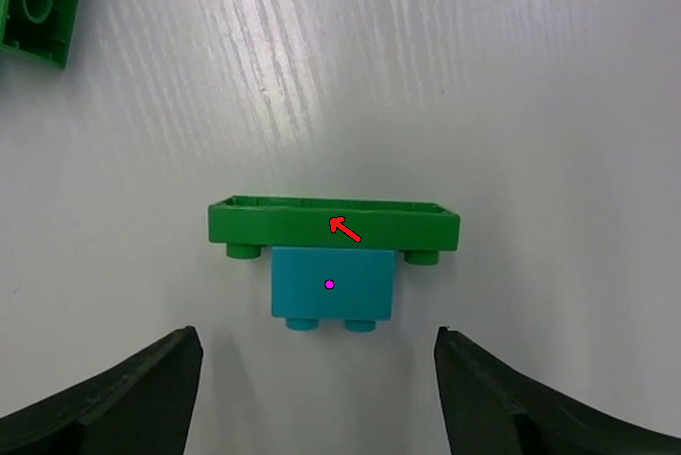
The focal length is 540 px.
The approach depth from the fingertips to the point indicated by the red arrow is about 1.6 centimetres.
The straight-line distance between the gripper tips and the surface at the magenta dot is 2.0 centimetres.
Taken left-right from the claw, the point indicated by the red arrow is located 0.5 centimetres to the right.
